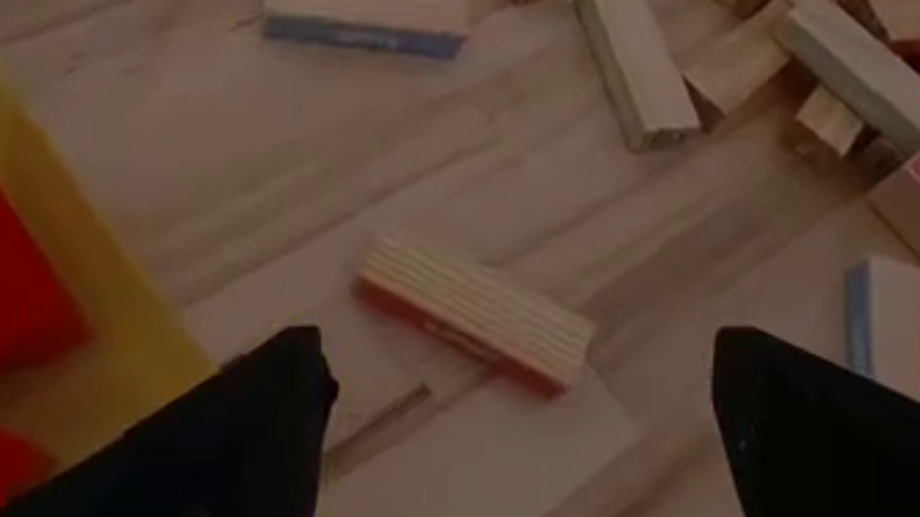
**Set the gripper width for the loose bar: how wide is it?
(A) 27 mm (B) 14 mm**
(A) 27 mm

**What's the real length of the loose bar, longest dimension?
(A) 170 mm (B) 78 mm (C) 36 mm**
(B) 78 mm

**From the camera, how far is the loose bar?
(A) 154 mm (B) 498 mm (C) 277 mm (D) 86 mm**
(C) 277 mm

